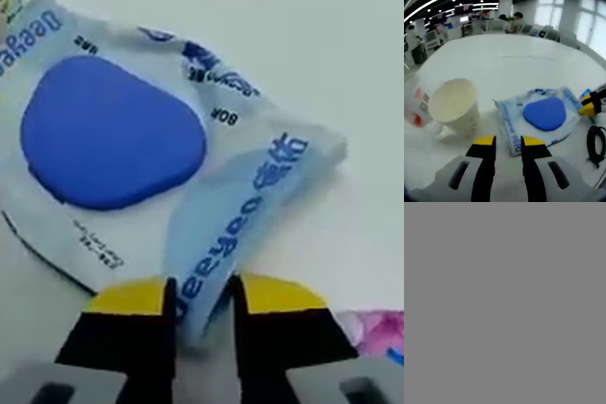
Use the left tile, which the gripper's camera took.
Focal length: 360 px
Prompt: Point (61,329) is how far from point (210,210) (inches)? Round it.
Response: Around 3 in.

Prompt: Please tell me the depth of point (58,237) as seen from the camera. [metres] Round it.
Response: Around 0.15 m.

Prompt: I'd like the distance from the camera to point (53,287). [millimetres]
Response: Around 152 mm.

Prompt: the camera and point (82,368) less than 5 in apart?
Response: Yes.

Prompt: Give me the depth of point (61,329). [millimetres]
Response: Around 144 mm.

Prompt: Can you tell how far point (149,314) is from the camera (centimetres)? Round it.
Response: Around 9 cm.

